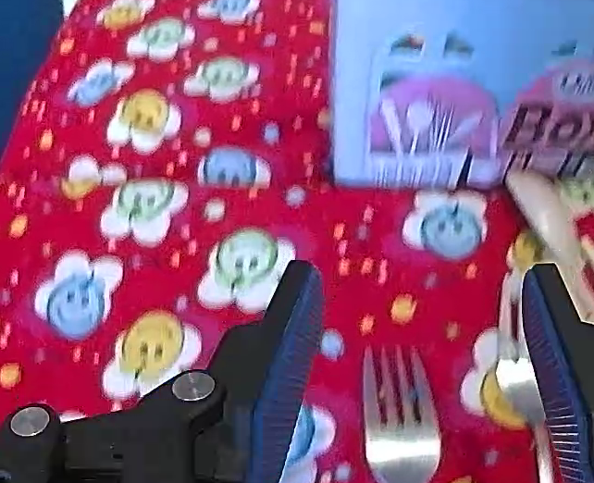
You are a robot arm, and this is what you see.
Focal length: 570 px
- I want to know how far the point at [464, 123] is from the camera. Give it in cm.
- approx. 22 centimetres
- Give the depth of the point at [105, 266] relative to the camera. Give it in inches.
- approx. 9 inches
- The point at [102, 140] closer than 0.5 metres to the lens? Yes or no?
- yes
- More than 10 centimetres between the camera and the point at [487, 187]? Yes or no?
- yes
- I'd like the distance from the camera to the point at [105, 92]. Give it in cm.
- approx. 30 centimetres
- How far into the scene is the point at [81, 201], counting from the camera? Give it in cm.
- approx. 26 centimetres
